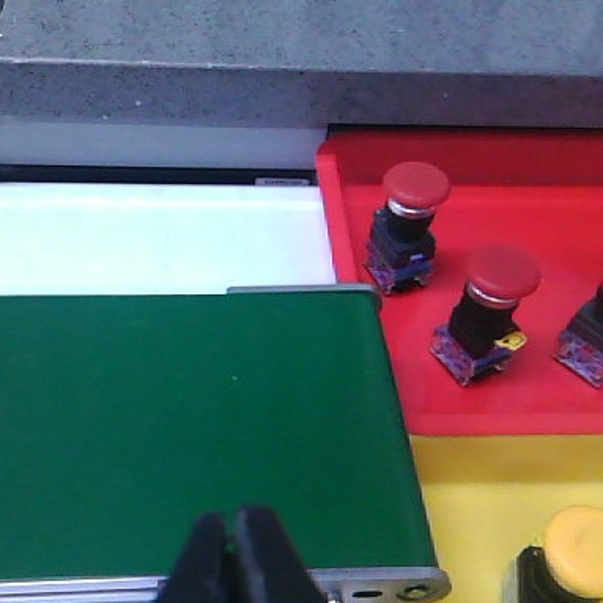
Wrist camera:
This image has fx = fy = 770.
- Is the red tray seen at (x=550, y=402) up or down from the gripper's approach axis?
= down
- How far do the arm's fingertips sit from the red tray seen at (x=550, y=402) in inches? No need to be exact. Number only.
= 14
